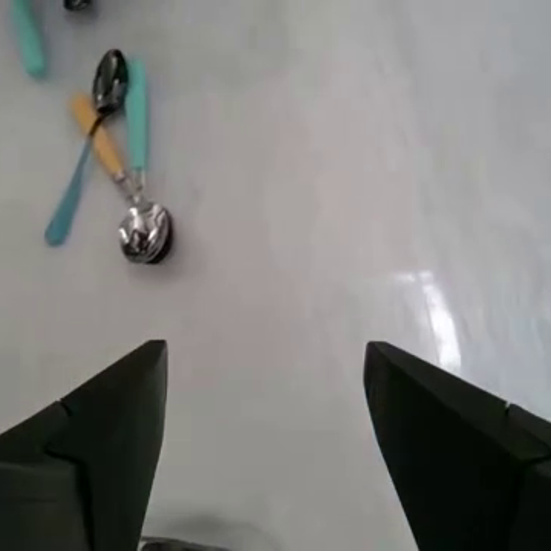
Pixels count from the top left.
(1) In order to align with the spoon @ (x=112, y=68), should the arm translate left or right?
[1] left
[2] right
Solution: [1] left
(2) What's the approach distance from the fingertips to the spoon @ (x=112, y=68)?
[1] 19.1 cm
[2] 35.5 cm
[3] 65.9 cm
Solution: [2] 35.5 cm
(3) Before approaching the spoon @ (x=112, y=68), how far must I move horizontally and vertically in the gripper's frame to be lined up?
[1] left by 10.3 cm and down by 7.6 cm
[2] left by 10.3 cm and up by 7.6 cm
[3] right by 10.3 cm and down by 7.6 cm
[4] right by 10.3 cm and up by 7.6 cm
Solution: [2] left by 10.3 cm and up by 7.6 cm
